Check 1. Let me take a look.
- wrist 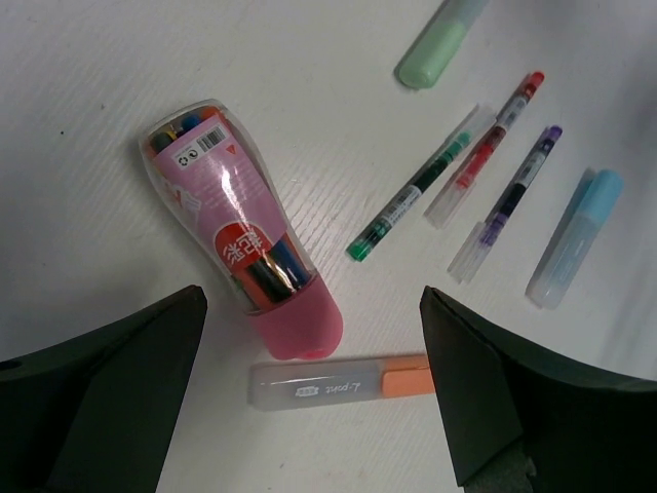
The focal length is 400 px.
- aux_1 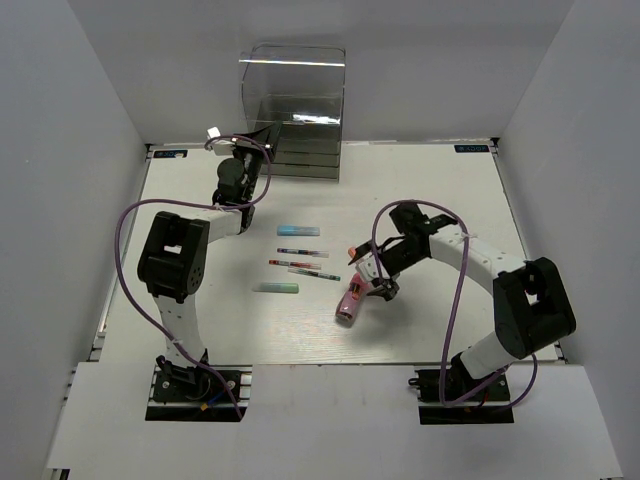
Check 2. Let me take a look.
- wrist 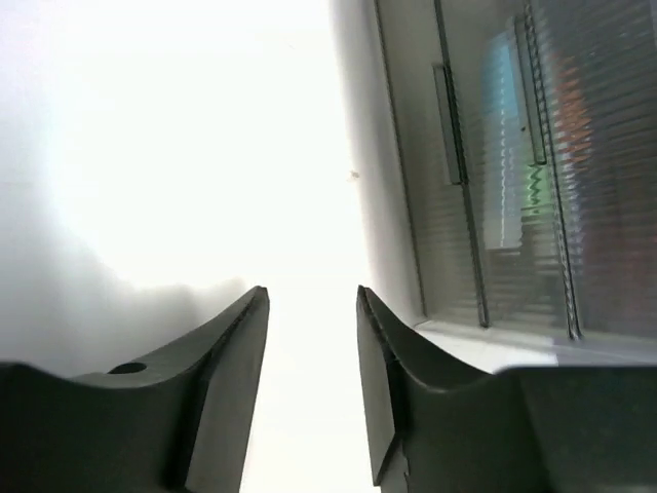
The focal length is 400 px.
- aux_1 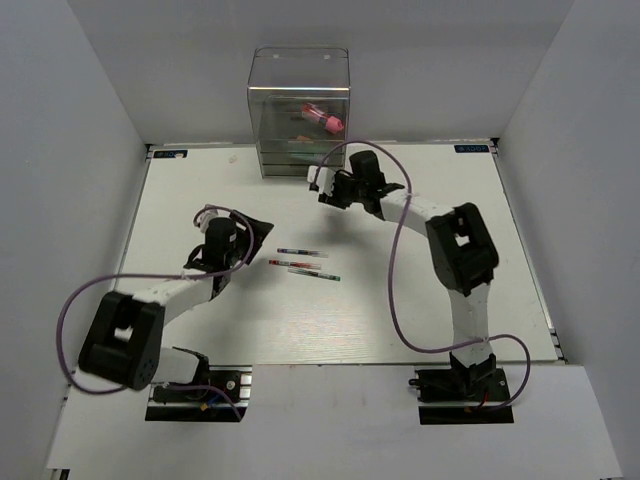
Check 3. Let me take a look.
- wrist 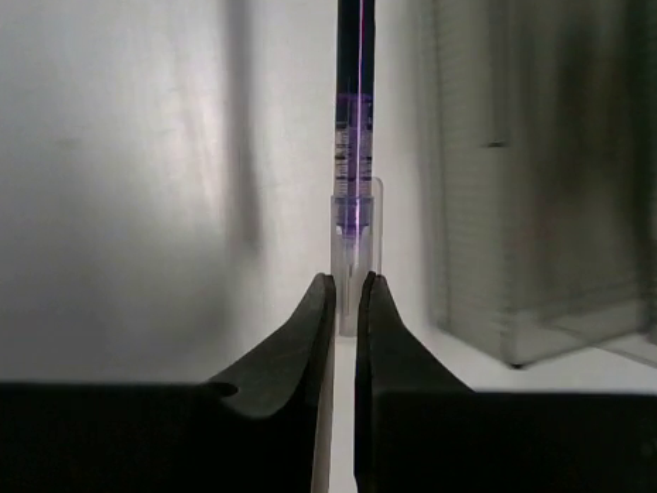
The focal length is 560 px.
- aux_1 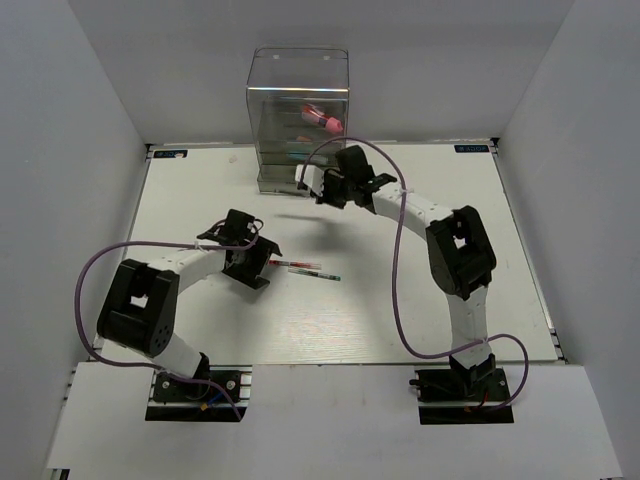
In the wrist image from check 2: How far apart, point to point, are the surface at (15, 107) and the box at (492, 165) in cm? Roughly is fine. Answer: Close to 22 centimetres.
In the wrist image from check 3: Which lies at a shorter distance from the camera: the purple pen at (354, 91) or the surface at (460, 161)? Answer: The purple pen at (354, 91).
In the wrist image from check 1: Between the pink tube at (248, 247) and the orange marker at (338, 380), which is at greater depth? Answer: The more distant is the orange marker.
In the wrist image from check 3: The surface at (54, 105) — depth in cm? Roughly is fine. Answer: Depth: 20 centimetres.
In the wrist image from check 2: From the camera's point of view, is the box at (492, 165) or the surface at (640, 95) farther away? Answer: The more distant is the box at (492, 165).
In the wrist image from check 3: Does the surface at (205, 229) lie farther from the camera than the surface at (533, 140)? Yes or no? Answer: no
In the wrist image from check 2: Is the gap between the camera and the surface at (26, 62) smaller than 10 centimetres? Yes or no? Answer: no
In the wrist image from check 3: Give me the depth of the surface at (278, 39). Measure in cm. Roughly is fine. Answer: Somewhere near 22 centimetres.
